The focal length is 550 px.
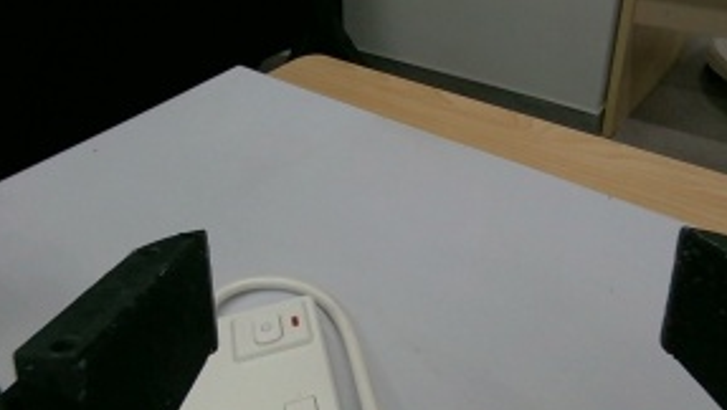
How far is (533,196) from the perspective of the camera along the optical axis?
0.369 m

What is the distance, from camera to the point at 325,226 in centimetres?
36.9

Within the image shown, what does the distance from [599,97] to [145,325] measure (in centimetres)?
152.1

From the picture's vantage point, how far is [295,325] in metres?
0.271

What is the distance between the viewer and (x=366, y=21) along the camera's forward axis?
1.716 meters

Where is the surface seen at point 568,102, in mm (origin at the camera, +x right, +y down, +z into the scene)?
(559, -279, 1476)

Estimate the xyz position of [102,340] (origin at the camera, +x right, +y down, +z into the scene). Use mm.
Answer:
(-31, 16, 67)

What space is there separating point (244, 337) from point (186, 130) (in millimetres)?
281

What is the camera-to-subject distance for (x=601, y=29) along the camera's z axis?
1.318 metres

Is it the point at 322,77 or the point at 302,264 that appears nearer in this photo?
the point at 302,264

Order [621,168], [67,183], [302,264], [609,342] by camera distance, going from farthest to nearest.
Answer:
[67,183], [621,168], [302,264], [609,342]

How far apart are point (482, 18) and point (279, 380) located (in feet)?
4.633

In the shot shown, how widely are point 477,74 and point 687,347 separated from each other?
5.160 feet

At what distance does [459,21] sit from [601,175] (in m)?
1.223

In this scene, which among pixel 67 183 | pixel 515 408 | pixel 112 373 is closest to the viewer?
pixel 112 373

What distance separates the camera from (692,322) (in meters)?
0.090

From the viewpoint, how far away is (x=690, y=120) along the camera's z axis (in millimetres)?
1476

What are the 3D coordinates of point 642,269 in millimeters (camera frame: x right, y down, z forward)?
(159, 37, 304)

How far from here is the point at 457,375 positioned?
26.6 cm

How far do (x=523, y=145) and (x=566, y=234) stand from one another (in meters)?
0.134

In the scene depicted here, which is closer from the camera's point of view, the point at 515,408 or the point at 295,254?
the point at 515,408

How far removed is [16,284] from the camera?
1.181ft

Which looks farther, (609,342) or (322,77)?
(322,77)
